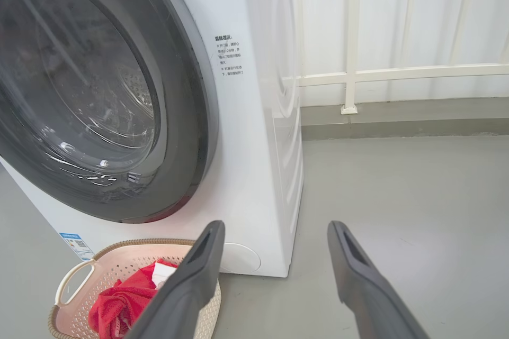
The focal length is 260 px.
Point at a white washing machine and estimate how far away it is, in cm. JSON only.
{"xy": [125, 92], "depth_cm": 42.6}
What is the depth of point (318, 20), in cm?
112.3
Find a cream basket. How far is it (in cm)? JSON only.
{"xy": [125, 256], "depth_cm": 62.1}
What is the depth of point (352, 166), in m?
1.025
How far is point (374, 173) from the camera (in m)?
0.970
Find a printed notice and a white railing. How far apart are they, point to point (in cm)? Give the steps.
Printed notice: pixel (229, 52), depth: about 33.3 cm
White railing: pixel (354, 76), depth: about 116.1 cm
Difference in the image plane: about 58.9 cm
Depth difference = 116.1 - 33.3 = 82.8 cm
Straight-line distance = sqrt(difference in the image plane^2 + depth difference^2) = sqrt(58.9^2 + 82.8^2) = 101.6 cm
